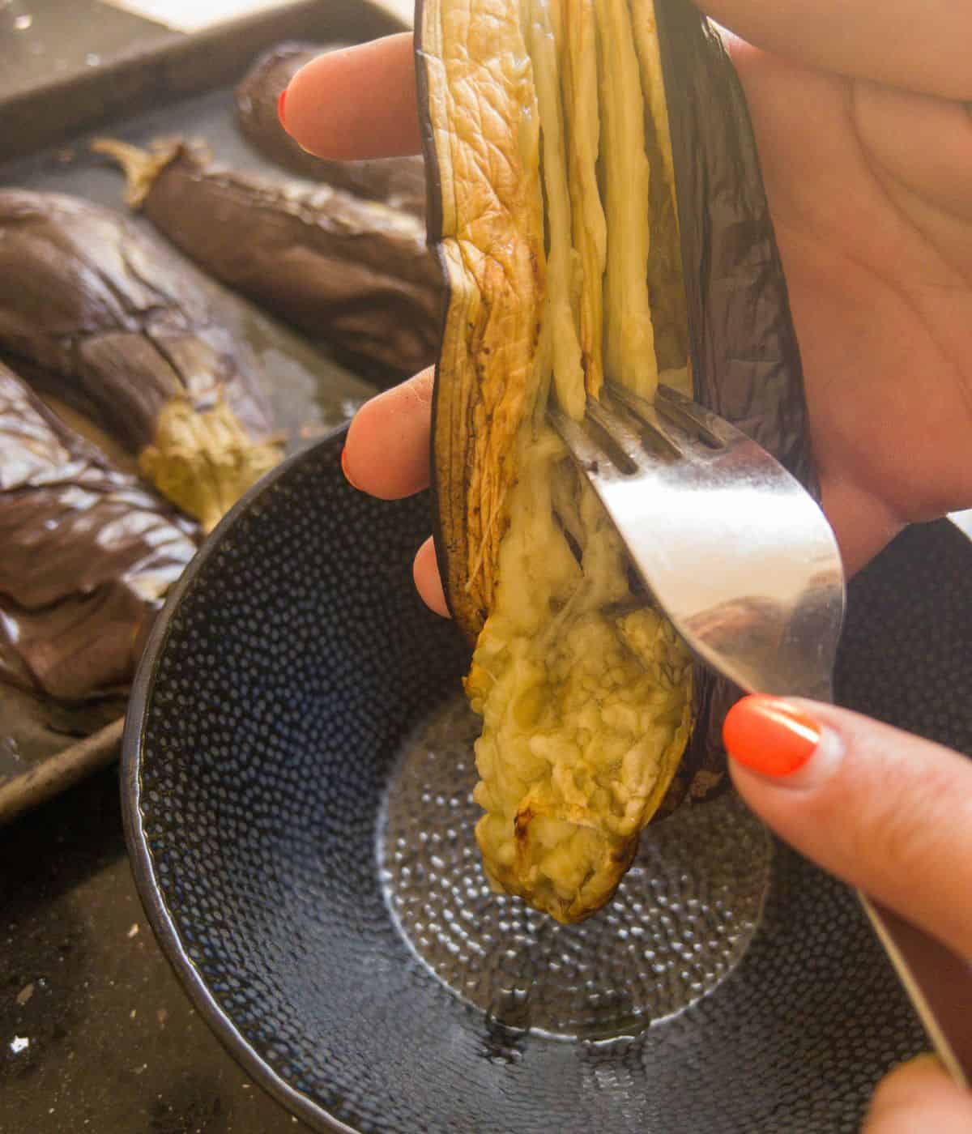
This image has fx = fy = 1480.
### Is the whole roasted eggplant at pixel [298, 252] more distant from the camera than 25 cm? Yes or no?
Yes

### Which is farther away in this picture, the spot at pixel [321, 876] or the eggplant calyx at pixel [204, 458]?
The eggplant calyx at pixel [204, 458]

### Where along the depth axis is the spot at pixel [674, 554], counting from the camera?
~12.5 in

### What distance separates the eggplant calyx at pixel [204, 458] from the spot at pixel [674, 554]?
~8.8 in

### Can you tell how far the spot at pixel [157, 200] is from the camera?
~23.2 in

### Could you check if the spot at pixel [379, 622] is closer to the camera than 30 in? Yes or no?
Yes

